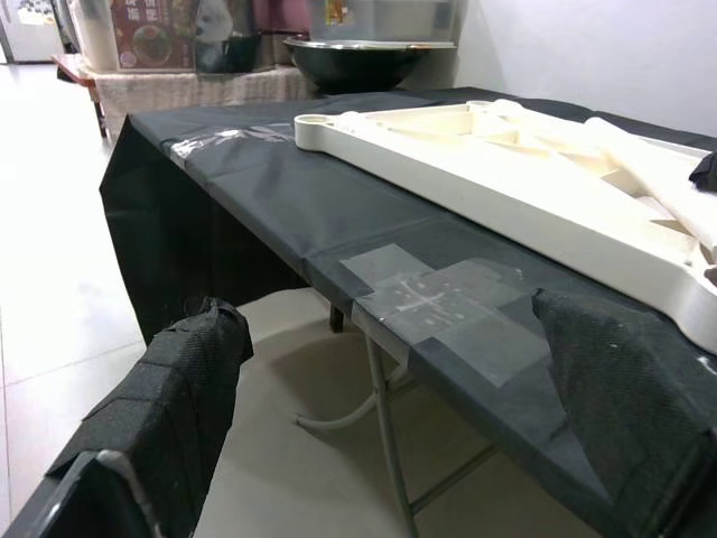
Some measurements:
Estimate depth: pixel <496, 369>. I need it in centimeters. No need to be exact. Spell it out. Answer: Twenty-five centimetres
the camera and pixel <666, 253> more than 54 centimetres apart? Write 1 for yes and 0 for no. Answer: 0
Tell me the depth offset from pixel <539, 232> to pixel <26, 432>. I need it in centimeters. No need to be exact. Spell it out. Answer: Sixty-five centimetres
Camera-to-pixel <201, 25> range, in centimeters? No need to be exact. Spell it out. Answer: One hundred seventeen centimetres
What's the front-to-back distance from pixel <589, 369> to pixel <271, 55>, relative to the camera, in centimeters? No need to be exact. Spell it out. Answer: One hundred twenty-eight centimetres
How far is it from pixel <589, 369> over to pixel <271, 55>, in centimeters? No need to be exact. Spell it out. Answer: One hundred forty-seven centimetres
